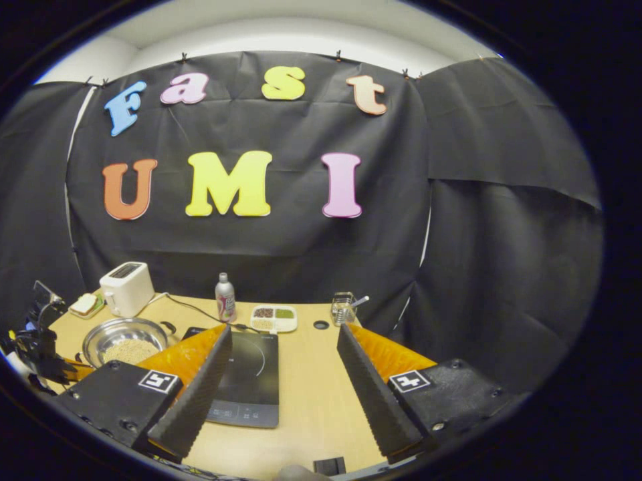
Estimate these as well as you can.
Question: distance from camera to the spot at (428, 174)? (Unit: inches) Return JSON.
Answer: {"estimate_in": 34.1}

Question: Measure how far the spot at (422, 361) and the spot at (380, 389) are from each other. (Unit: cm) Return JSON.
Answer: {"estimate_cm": 3.5}

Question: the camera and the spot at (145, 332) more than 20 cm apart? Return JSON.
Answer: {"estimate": true}

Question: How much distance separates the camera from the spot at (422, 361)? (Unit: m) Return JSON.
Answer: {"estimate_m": 0.087}

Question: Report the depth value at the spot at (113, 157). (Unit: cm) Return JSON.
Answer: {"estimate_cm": 58.1}

